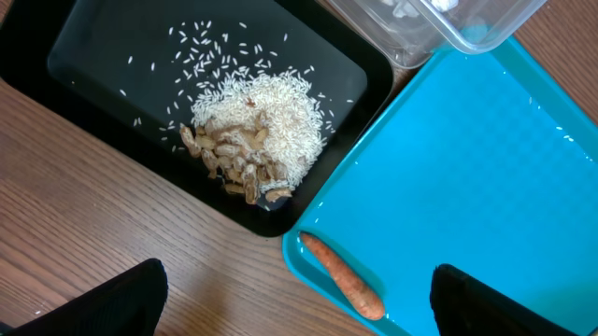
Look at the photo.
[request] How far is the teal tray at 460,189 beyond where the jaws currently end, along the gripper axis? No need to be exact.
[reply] I'd say 8 inches.
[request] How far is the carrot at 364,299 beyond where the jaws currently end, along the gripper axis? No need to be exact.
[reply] I'd say 6 inches.
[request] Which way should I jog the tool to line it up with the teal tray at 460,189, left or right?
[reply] It's right for the teal tray at 460,189.
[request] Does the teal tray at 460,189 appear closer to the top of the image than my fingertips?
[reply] Yes.
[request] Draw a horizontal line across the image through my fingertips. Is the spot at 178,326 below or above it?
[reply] In the image, the spot at 178,326 is below the fingertips.
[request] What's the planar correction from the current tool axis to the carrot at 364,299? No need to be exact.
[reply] The offset is 3 inches to the right and 7 inches down.
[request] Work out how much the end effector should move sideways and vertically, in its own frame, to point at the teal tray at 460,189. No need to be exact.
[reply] In the tool frame, pointing the fingers straight at the teal tray at 460,189 calls for a shift of 7 inches to the right and 3 inches down.
